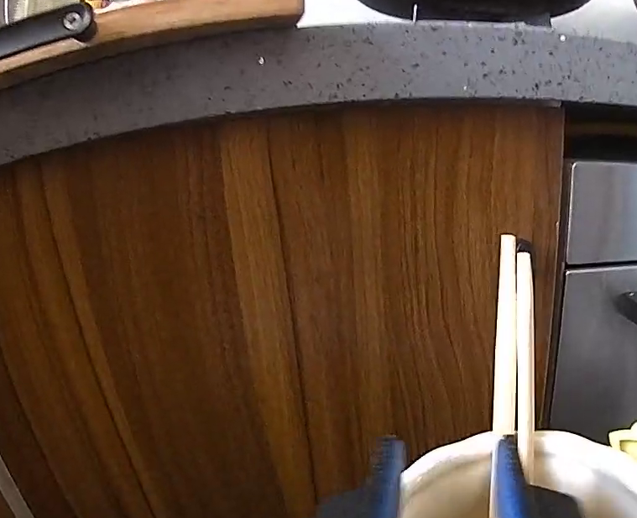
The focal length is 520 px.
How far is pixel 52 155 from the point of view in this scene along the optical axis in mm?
298

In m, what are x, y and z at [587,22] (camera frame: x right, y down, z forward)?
(0.461, -0.458, 0.789)

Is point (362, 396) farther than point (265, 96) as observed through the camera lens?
Yes

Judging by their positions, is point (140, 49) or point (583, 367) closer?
point (140, 49)

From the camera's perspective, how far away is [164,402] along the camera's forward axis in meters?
0.354

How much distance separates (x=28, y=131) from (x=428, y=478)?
0.935ft

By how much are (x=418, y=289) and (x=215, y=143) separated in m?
0.159

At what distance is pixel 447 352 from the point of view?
13.68 inches

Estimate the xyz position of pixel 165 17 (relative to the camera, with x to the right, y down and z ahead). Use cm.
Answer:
(-7.9, -11.6, 22.3)

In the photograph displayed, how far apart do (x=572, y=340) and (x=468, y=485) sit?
264 mm

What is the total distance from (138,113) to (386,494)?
0.246m

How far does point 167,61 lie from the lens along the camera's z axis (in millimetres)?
261

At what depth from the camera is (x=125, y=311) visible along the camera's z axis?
1.091ft

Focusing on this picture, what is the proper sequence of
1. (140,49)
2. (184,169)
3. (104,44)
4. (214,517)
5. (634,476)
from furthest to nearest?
(214,517), (184,169), (140,49), (104,44), (634,476)

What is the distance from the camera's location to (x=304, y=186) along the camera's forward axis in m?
0.311

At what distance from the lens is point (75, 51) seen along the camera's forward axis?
22.1 cm

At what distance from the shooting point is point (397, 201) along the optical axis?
12.40 inches

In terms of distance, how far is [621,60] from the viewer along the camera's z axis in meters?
0.259

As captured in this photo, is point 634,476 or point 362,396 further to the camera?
point 362,396

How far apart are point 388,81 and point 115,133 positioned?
0.502 feet

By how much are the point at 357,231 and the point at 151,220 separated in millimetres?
131

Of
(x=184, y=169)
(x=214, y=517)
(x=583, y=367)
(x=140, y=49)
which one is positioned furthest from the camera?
(x=214, y=517)

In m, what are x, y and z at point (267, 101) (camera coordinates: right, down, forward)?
(-0.030, -0.084, 0.269)
